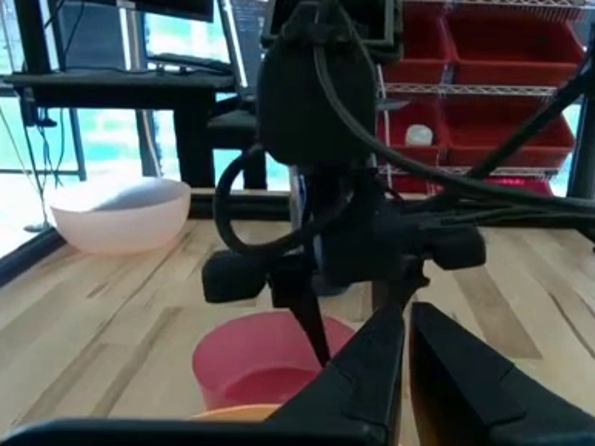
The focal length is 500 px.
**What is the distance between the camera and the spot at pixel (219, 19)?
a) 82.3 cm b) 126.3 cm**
b

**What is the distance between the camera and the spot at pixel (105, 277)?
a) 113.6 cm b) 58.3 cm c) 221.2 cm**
b

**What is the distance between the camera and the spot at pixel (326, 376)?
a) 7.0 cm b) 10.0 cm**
a

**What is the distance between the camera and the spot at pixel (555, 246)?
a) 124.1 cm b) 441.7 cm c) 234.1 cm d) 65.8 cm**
d

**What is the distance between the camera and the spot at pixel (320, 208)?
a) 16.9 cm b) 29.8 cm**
b

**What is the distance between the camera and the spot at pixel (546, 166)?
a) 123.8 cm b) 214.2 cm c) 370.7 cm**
b

